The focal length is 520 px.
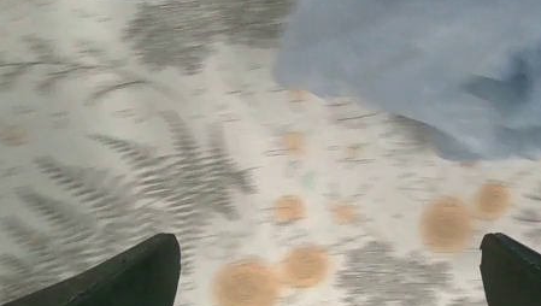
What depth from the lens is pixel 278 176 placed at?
331mm

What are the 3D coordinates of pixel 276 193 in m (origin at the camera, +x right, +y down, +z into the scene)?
(0.005, 0.026, 0.330)

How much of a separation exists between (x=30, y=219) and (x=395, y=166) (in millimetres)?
223

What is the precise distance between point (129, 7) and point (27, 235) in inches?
5.51

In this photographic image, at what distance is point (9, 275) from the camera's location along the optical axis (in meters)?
0.301

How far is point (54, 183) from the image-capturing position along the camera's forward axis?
305 mm

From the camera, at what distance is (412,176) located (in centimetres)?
34.9

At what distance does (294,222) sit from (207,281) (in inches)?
2.54

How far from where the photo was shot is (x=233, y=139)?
32.5 centimetres

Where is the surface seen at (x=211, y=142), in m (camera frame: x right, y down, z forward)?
(-0.034, -0.006, 0.322)

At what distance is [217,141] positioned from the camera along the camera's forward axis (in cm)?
32.3

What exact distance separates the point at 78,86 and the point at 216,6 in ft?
0.300

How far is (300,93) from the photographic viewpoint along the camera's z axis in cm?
33.3

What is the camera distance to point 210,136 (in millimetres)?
322

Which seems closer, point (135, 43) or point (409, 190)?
point (135, 43)

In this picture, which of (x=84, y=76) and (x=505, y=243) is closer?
(x=505, y=243)

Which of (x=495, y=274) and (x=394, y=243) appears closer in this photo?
(x=495, y=274)

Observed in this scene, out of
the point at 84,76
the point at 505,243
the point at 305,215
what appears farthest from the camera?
the point at 305,215

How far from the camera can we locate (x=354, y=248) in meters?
0.341

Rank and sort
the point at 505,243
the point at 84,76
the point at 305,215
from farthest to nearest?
the point at 305,215, the point at 84,76, the point at 505,243

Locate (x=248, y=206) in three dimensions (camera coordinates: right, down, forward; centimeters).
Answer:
(-1.2, 3.4, 32.7)

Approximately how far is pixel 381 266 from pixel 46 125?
22.2 cm
